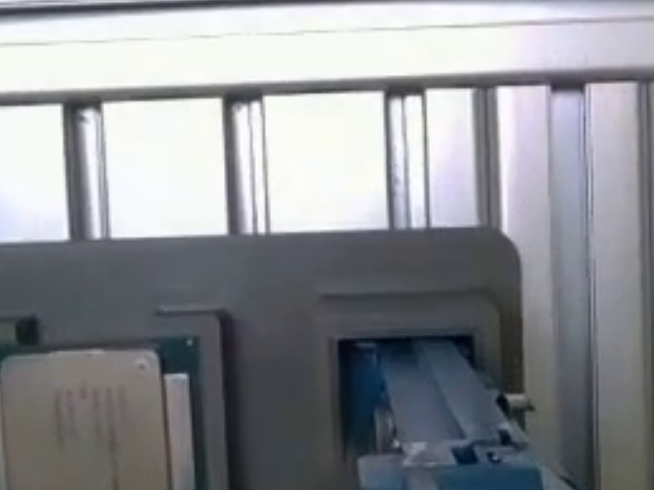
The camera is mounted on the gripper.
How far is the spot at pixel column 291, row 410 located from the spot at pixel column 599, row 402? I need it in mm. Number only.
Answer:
76
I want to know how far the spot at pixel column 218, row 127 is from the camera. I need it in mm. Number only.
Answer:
249
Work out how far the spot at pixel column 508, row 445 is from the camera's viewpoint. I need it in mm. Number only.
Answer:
147
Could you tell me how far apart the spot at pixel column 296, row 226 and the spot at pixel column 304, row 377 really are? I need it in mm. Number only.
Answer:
37
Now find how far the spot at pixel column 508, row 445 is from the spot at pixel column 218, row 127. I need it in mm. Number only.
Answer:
130
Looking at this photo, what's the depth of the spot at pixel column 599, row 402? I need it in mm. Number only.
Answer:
246
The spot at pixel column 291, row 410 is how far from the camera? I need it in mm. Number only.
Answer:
243
